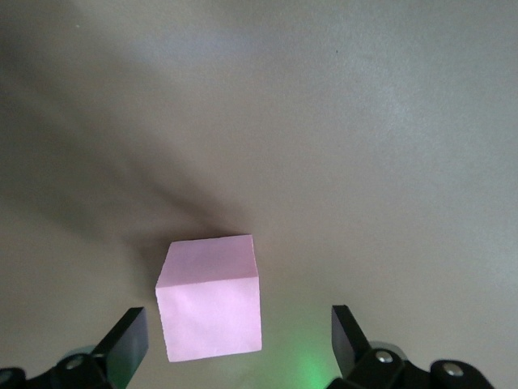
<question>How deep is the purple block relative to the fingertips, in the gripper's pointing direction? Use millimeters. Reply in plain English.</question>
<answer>Moving straight along its axis, the tool tip reaches the level of the purple block after 25 mm.</answer>
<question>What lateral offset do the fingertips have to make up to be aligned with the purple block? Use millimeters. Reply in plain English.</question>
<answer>The TCP must translate sideways to align with the purple block, by 21 mm left.</answer>
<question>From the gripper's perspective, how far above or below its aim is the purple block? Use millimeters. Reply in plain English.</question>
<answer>In the end effector frame, the vertical misalignment between the approach axis and the purple block is 3 mm up.</answer>
